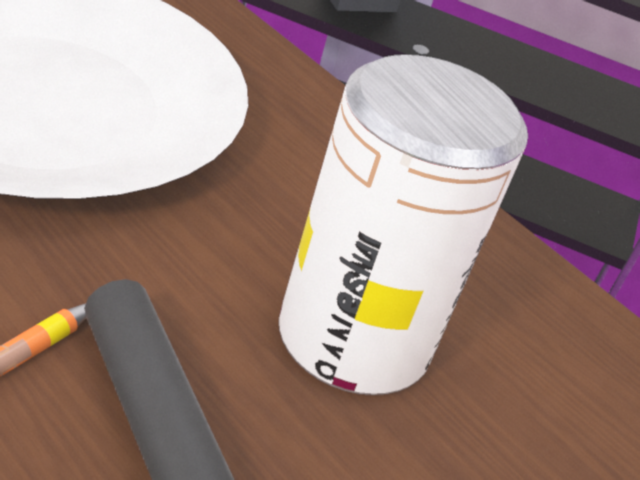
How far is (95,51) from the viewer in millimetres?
543

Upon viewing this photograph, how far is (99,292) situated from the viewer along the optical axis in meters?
0.381

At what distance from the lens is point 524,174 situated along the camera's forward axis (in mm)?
1555

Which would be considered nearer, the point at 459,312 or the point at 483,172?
the point at 483,172

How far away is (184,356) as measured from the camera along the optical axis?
397 millimetres

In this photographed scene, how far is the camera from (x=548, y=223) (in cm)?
146.9

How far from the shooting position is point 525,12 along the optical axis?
2.410 metres

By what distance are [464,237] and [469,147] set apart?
37 millimetres

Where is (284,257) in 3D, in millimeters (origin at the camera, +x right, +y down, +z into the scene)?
(-16, 8, 456)

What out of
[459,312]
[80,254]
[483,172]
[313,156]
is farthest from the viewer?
[313,156]

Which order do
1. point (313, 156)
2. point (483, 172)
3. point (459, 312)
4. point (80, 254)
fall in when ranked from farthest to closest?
point (313, 156), point (459, 312), point (80, 254), point (483, 172)

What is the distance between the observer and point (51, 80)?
1.682 feet

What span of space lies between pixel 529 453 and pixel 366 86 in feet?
0.534

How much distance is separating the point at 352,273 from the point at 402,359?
0.047 metres

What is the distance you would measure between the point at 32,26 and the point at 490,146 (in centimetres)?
30.8

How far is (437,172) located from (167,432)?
0.125 metres

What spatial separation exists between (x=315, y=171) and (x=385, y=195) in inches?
6.93

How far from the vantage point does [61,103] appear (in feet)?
1.639

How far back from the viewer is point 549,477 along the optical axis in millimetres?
393

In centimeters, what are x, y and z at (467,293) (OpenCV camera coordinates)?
(6.8, 2.5, 46.7)

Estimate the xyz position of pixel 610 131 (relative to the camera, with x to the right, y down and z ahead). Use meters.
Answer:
(0.390, -0.146, 1.354)

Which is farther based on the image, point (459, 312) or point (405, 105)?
point (459, 312)
